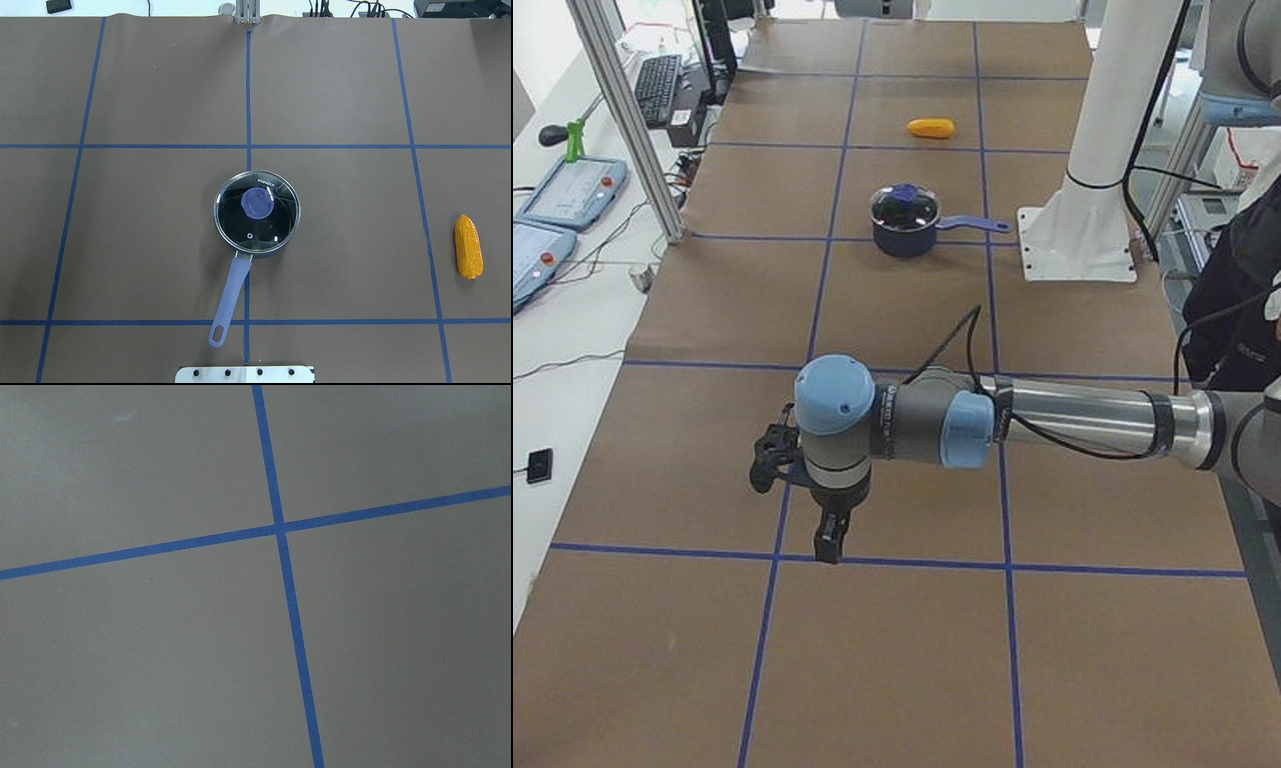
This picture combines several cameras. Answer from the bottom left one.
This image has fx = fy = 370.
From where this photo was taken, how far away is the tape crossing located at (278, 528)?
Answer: 38.2 cm.
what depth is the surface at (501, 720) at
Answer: 36.3 cm.
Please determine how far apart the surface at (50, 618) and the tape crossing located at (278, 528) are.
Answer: 25.8 cm.
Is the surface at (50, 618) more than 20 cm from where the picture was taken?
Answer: Yes.
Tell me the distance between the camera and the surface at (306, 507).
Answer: 38.1 cm.
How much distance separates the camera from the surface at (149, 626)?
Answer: 38.6 cm.
